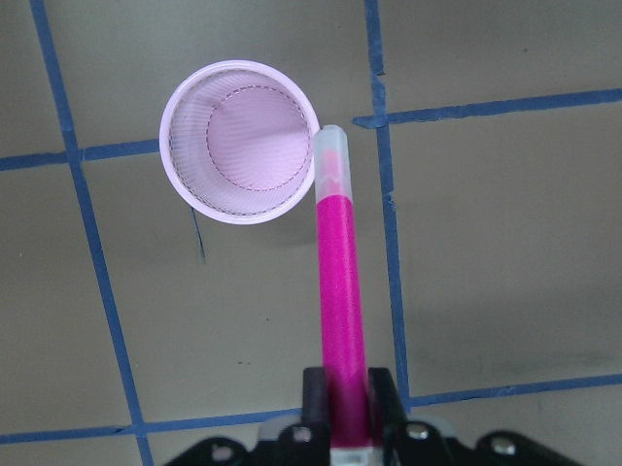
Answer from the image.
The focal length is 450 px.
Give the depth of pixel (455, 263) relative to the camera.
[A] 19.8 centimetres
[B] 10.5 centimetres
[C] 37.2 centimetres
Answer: [C]
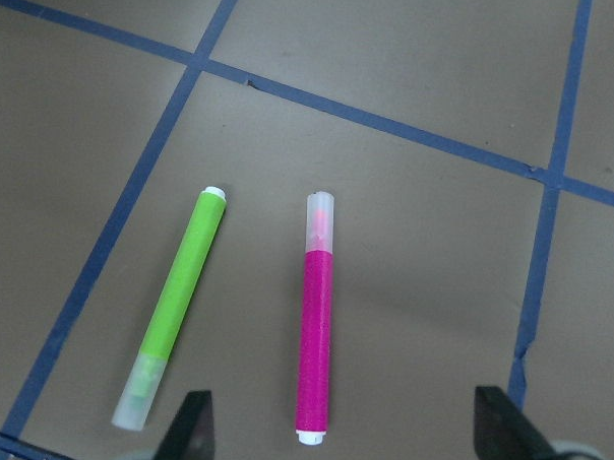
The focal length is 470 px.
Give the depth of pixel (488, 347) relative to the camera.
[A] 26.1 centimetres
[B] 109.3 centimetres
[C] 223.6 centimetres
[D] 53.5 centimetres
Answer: [A]
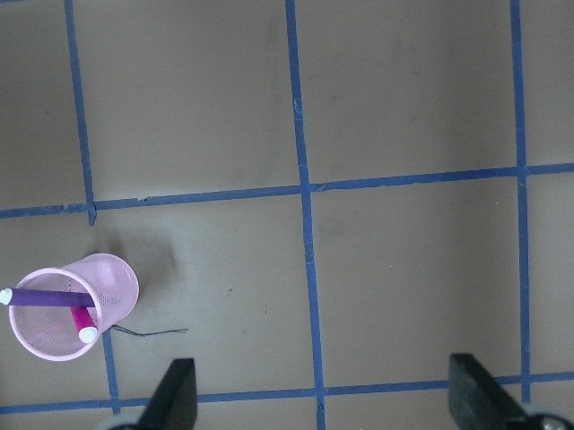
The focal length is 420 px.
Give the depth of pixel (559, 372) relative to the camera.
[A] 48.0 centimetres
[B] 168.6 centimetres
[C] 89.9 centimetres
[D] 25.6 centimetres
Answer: [A]
